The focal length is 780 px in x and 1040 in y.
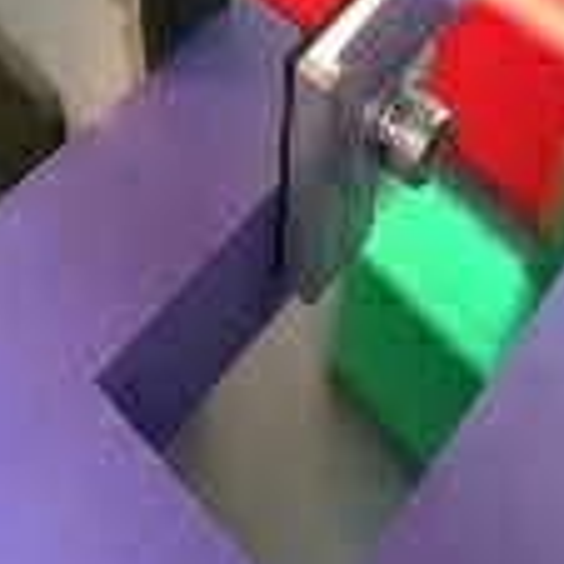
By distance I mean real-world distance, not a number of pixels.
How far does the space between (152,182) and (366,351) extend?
111 millimetres

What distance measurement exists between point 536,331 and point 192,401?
62 mm

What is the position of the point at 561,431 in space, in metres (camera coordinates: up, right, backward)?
(-0.017, 0.042, -0.121)

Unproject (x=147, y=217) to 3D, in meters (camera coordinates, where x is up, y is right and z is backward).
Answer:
(0.008, -0.024, -0.136)

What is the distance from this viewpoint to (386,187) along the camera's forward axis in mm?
230

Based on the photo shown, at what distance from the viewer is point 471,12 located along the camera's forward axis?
0.269 metres

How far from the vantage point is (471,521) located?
4.46 inches

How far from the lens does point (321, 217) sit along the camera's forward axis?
0.448ft

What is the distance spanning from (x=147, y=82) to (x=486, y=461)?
0.083m

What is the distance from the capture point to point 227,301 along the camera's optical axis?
0.143 m

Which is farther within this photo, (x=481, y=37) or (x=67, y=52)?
(x=67, y=52)

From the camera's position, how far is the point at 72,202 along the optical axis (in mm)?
137

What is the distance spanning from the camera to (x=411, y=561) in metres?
0.110

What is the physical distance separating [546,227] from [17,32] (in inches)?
8.61

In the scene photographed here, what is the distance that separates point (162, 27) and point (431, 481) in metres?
0.082

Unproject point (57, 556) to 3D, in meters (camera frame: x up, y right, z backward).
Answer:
(-0.029, -0.031, -0.105)

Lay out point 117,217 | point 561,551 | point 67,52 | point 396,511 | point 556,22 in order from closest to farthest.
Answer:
1. point 561,551
2. point 117,217
3. point 396,511
4. point 556,22
5. point 67,52

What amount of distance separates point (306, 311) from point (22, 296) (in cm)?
14.7

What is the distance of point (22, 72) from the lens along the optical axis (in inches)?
9.40

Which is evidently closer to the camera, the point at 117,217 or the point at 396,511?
the point at 117,217

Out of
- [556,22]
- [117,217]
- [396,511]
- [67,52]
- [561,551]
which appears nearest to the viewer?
[561,551]

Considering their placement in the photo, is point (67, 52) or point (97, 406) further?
point (67, 52)

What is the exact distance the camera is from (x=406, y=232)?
8.76 inches
